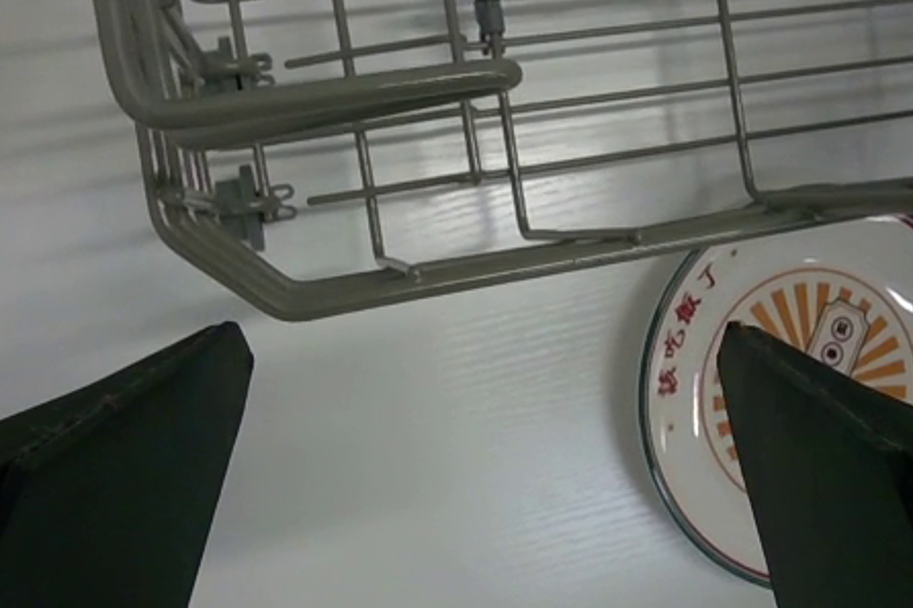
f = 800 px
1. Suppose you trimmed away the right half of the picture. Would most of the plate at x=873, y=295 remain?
no
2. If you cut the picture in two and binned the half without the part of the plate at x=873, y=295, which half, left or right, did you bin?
left
